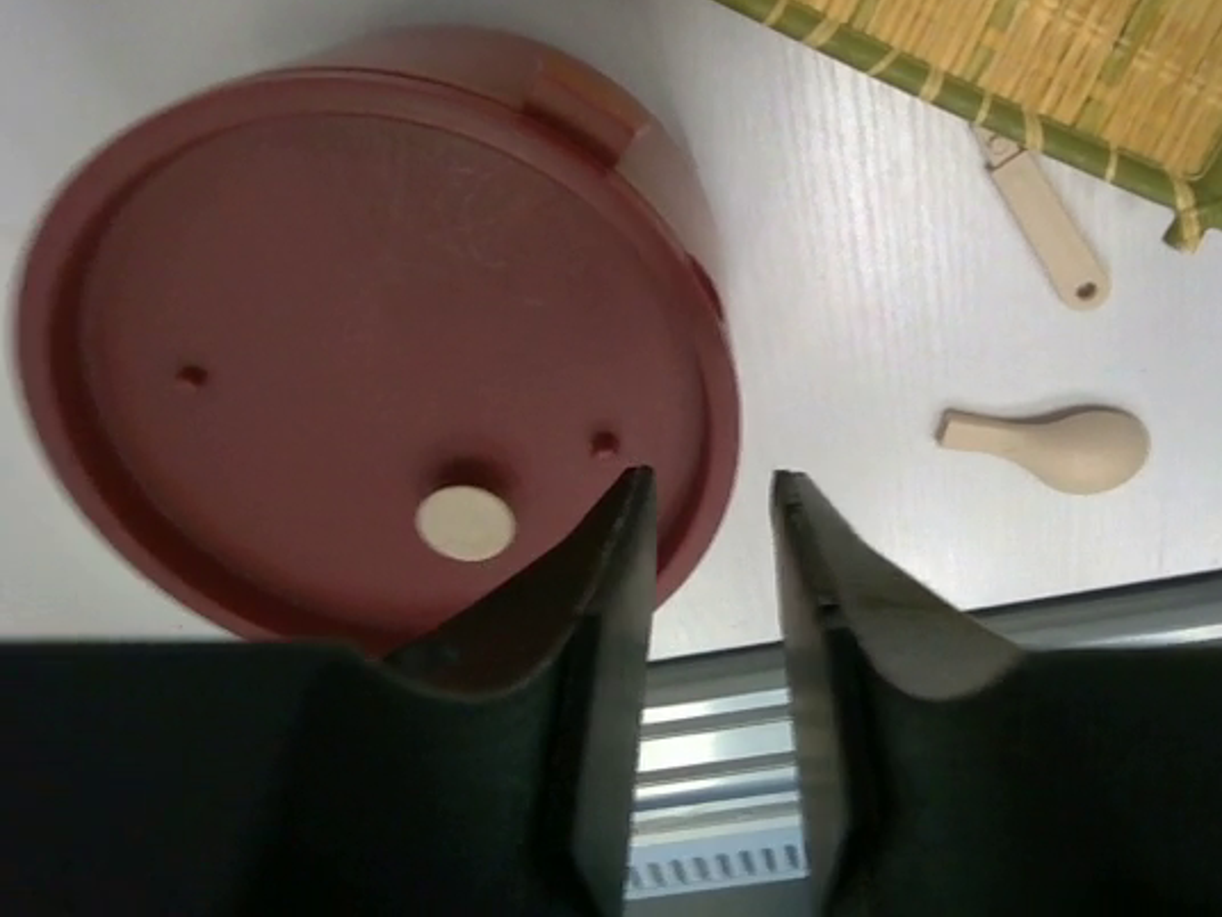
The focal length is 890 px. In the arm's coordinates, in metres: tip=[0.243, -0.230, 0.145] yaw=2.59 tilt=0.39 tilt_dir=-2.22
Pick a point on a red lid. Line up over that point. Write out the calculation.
Red lid: at (331, 295)
Spot straight below the gripper: (716, 387)
Gap right in the image ≈ -0.077 m
Gap up in the image ≈ 0.018 m
Image right, in the arm's axes = (cos(yaw), sin(yaw)) = (cos(2.59), sin(2.59)) = (-0.852, 0.524)
Image up, in the arm's axes = (-sin(yaw), cos(yaw)) = (-0.524, -0.852)
Move = gap right × image right + gap up × image up = -0.077 × (-0.852, 0.524) + 0.018 × (-0.524, -0.852) = (0.056, -0.056) m
Goal = tip + move = (0.243, -0.230) + (0.056, -0.056) = (0.299, -0.286) m
Distance to move = √(0.056² + (-0.056)²) = 0.079 m
Lined up to begin with (within 0.02 m)? 0.079 ≥ 0.02, so no
